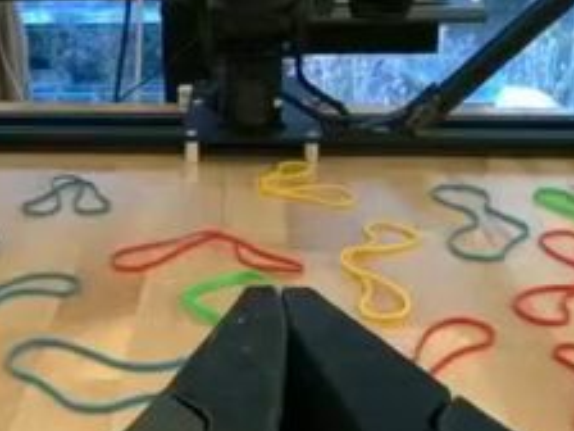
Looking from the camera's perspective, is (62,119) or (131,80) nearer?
(62,119)

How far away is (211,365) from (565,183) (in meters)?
0.679

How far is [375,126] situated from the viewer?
78.5 centimetres

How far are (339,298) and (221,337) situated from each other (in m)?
0.425

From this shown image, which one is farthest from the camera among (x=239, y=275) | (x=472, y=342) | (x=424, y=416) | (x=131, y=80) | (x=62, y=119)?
(x=131, y=80)

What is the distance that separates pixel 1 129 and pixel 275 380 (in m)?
0.739

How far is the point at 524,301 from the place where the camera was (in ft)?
1.706

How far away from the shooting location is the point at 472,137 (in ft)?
2.538

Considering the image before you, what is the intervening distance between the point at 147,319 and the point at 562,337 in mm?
232

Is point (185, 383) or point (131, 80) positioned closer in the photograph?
point (185, 383)

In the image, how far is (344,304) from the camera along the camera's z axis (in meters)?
0.504

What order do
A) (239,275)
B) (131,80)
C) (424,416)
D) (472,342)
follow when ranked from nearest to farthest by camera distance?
(424,416)
(472,342)
(239,275)
(131,80)

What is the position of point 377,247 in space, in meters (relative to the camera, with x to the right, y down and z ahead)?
(0.060, 0.021, 0.580)

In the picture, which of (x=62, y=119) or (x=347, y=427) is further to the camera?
(x=62, y=119)

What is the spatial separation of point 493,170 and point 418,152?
0.227 ft

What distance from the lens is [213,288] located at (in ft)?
1.694

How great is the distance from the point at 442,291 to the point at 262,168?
0.242 metres

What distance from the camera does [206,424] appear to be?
2.70 inches

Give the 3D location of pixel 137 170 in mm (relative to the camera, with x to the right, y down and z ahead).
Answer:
(-130, -39, 704)

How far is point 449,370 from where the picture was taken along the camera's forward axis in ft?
1.462

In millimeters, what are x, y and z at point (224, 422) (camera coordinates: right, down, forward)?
(-5, 17, 69)

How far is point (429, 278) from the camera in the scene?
0.543 metres

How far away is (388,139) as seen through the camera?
0.765 meters
